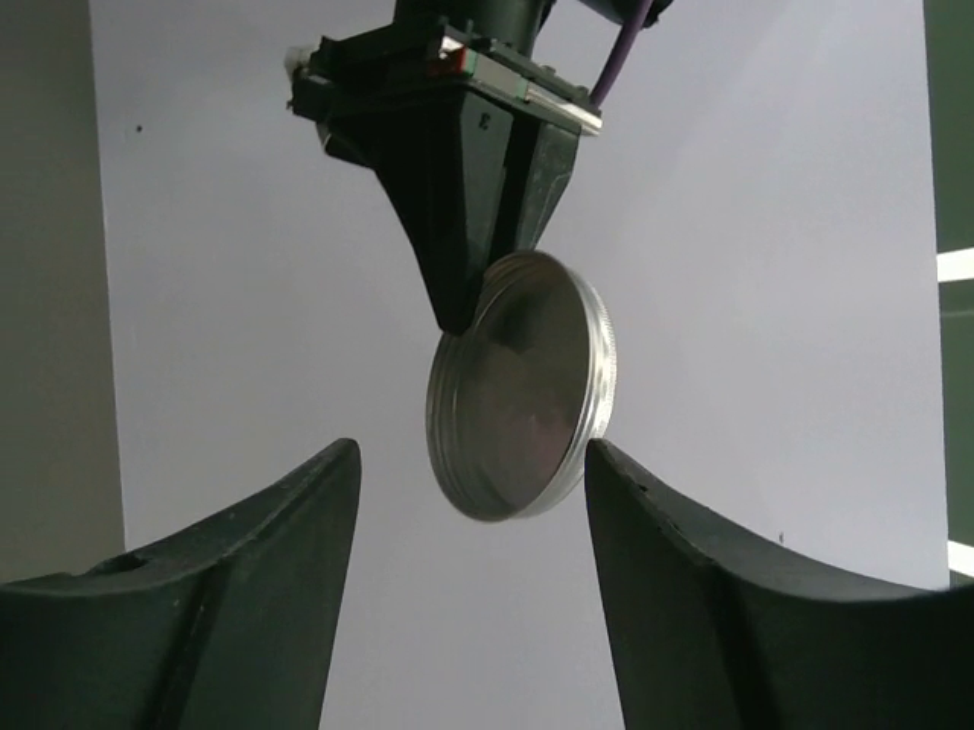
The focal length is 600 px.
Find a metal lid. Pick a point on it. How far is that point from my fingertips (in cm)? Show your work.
Where the fingertips would meet: pixel (471, 451), depth ≈ 14.9 cm
Metal lid: pixel (522, 388), depth ≈ 19.0 cm
Ahead = object depth − fingertip depth = 19.0 − 14.9 = 4.1 cm
Right of the fingertips ≈ 1.5 cm
Down from the fingertips ≈ -1.4 cm
Total distance = √(ahead² + right² + down²) = √(4.1² + 1.5² + (-1.4)²) = 4.6 cm
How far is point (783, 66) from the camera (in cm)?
67.5
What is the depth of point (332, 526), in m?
0.119
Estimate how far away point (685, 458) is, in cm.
66.0
